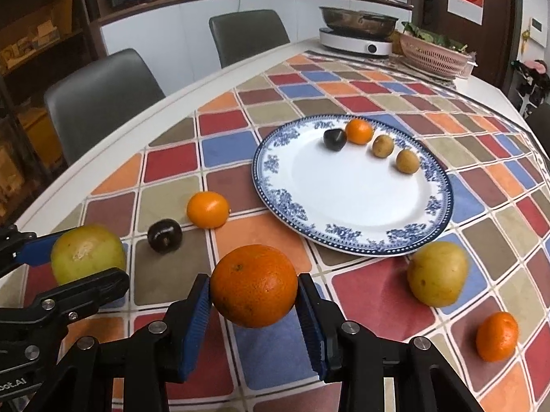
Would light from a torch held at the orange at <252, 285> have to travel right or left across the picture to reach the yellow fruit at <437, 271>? Right
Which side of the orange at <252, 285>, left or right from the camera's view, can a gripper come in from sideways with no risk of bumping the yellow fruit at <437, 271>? Left
